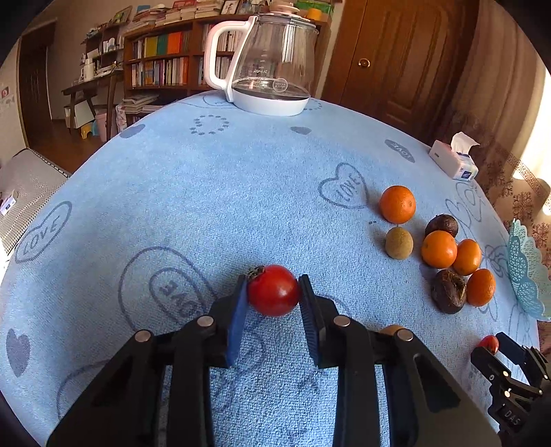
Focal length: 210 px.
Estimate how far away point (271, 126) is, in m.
0.275
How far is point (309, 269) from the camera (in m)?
0.142
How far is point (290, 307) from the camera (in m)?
0.109
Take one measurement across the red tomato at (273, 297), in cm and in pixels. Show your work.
Real size ≈ 2.9 cm
Edge pixels: (273, 264), (273, 316)
Size in pixels = 316 - 264 = 52 px
